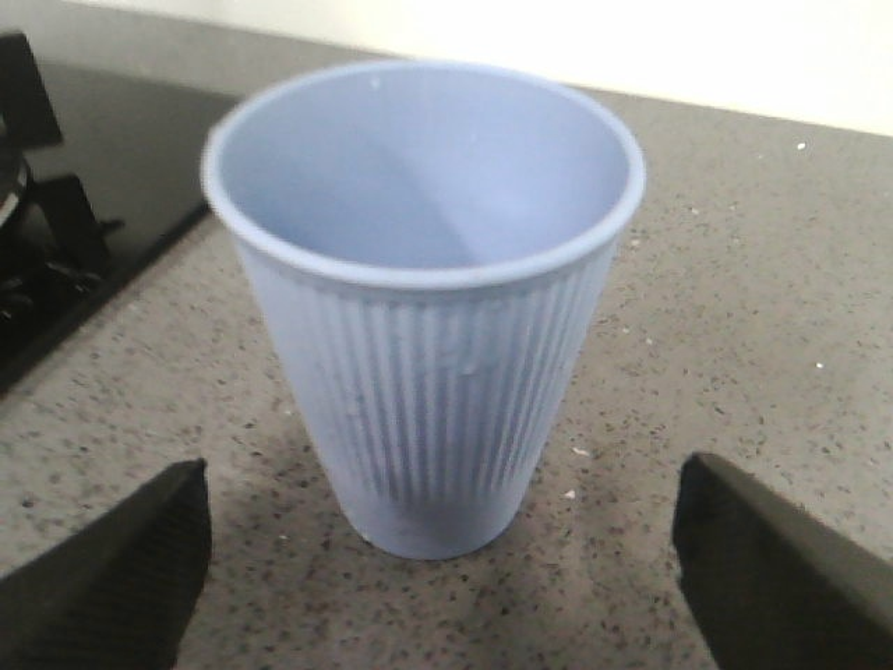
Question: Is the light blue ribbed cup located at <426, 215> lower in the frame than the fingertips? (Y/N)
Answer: N

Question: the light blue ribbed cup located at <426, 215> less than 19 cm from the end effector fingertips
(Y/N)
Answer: Y

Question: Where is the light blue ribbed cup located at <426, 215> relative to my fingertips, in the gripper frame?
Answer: left 0.6 cm, then up 3.4 cm, then forward 7.7 cm

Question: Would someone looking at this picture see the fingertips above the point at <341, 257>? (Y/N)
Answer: N

